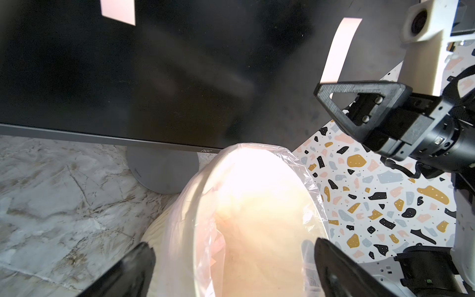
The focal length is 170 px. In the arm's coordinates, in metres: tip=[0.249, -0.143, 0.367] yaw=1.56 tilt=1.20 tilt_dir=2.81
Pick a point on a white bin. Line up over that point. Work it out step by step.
White bin: at (195, 205)
Going straight down, the gripper lands at: (189, 256)
Gap right in the picture ≈ 0.000 m
Gap up in the picture ≈ 0.039 m
Picture right, in the arm's axes = (cos(yaw), sin(yaw)) = (cos(1.56), sin(1.56)) = (0.011, 1.000)
Picture up, in the arm's axes = (-sin(yaw), cos(yaw)) = (-1.000, 0.011)
Move = gap right × picture right + gap up × picture up = 0.000 × (0.011, 1.000) + 0.039 × (-1.000, 0.011) = (-0.039, 0.000) m
New position = tip + move = (0.249, -0.143) + (-0.039, 0.000) = (0.210, -0.143) m
Distance to move = √((-0.039)² + 0.000²) = 0.039 m
Already lined up (within 0.02 m)? 0.039 ≥ 0.02, so no
